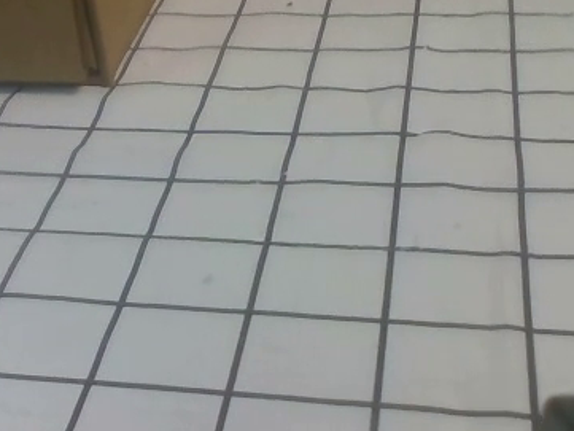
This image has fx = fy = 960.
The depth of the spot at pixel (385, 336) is 32.5 centimetres.
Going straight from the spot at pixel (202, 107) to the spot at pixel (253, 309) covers 14.2 centimetres.
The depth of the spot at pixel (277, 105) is 44.8 centimetres.
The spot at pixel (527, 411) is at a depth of 29.6 centimetres.
